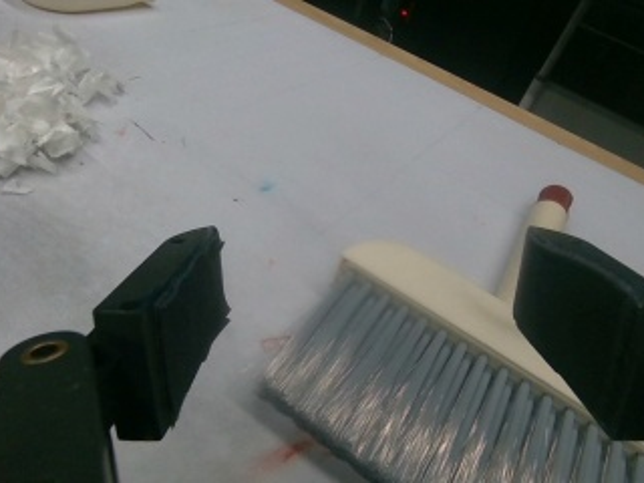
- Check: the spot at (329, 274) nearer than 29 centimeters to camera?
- yes
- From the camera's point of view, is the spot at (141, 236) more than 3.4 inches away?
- yes
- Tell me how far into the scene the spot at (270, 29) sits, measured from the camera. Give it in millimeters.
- 440 millimeters
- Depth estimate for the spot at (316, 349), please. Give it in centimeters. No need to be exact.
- 19 centimeters
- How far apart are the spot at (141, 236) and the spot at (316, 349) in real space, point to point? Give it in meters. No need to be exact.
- 0.10 meters
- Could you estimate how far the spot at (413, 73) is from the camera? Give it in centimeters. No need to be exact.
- 44 centimeters
